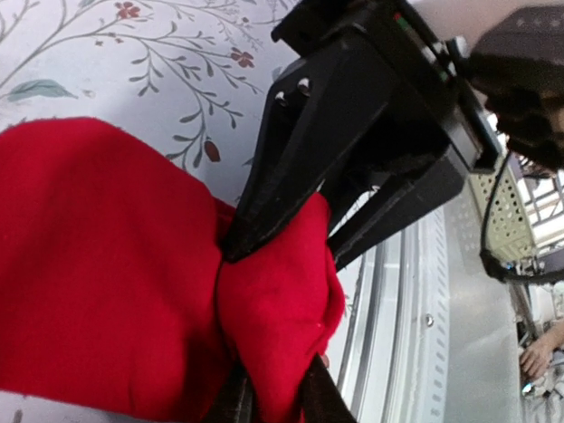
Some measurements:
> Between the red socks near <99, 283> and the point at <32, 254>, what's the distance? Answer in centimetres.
2 cm
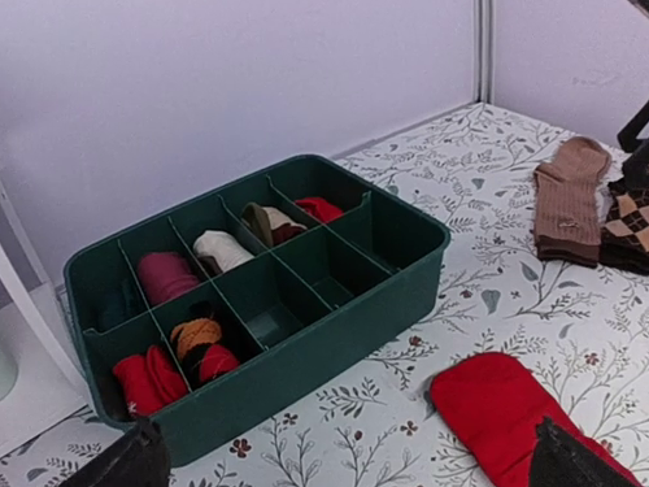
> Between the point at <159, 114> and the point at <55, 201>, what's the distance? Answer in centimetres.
17 cm
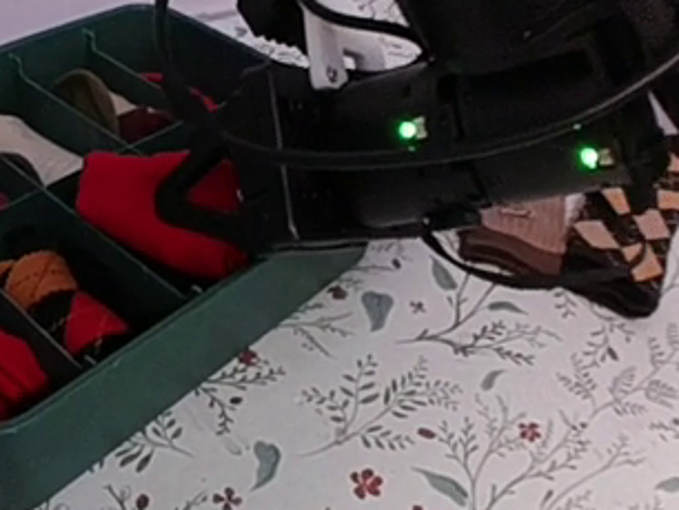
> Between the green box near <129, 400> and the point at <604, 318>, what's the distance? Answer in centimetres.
33 cm
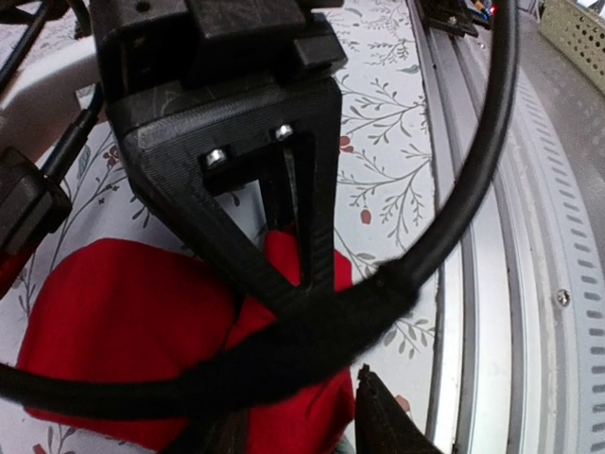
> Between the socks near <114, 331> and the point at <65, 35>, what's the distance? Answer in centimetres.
36 cm
